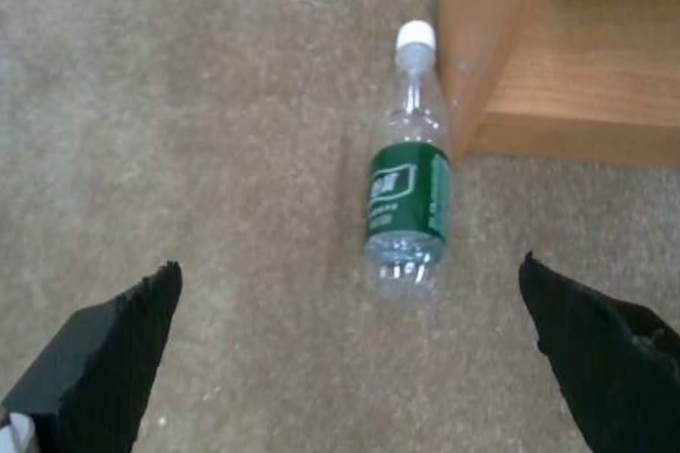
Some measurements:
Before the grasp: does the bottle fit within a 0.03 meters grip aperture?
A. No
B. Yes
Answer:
A
